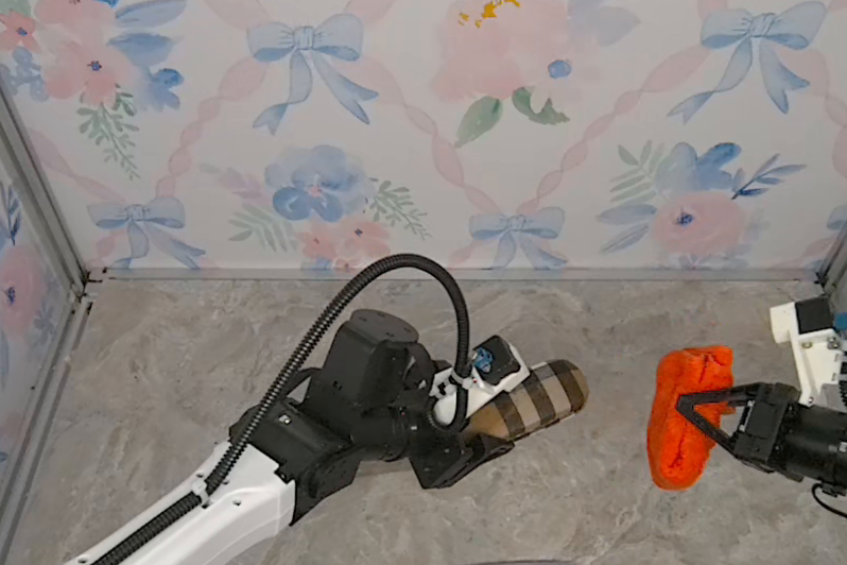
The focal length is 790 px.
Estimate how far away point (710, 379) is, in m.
0.682
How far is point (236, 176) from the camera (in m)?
1.135
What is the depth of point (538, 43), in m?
0.989
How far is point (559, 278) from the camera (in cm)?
124.8
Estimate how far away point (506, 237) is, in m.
1.228
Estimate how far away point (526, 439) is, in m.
0.764
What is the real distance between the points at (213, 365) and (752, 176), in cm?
81.5
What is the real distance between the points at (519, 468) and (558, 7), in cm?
56.8
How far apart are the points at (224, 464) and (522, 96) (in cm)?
71.6
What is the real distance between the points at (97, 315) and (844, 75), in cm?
108.4
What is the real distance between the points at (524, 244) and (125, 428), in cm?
64.5
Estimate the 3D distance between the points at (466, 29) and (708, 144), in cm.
38.4
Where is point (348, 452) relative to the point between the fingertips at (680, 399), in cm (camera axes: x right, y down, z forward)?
-28.6, 3.4, -10.7
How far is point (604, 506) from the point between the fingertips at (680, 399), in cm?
32.5
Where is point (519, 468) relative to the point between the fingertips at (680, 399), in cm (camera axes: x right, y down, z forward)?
-9.8, 10.6, 32.0
